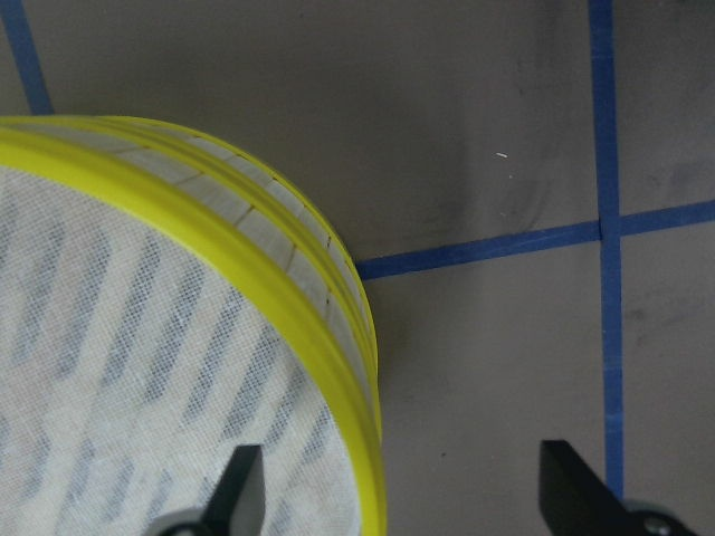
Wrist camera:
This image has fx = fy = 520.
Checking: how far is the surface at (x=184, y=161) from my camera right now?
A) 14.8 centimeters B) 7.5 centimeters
A
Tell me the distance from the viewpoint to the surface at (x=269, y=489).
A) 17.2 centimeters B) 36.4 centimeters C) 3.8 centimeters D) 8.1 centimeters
A
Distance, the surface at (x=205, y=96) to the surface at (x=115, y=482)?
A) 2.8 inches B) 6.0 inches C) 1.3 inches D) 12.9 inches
B
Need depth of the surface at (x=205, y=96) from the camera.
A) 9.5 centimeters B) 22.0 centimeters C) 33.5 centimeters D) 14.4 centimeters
B
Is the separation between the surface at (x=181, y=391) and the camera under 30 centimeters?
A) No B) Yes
B
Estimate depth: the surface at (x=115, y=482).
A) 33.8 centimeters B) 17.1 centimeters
B
